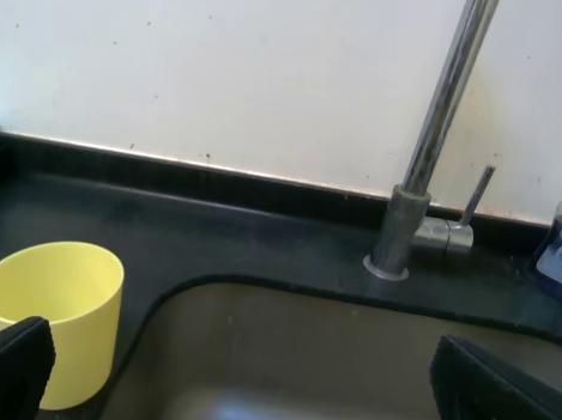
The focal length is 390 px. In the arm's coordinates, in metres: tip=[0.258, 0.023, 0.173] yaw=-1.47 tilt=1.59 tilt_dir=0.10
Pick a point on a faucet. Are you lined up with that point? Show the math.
Faucet: at (436, 146)
Going straight down, the gripper lands: below the image
Error right in the image ≈ 0.172 m
Error up in the image ≈ 0.267 m
Image right, in the arm's axes = (cos(yaw), sin(yaw)) = (cos(-1.47), sin(-1.47)) = (0.101, -0.995)
Image up, in the arm's axes = (-sin(yaw), cos(yaw)) = (0.995, 0.101)
Move = error right × image right + error up × image up = 0.172 × (0.101, -0.995) + 0.267 × (0.995, 0.101) = (0.283, -0.144) m
Target = tip + move = (0.258, 0.023) + (0.283, -0.144) = (0.541, -0.121) m
Distance to move = √(0.283² + (-0.144)²) = 0.318 m
Lined up (within 0.02 m)? 0.318 ≥ 0.02, so no
